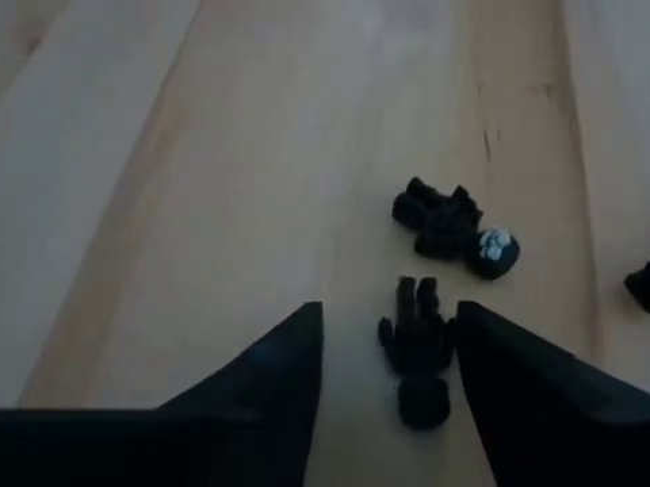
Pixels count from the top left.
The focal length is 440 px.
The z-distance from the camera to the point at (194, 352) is 4.1 inches.
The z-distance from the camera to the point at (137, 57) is 5.7 inches.
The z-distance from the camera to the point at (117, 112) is 5.3 inches.
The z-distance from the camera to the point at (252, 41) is 5.9 inches.
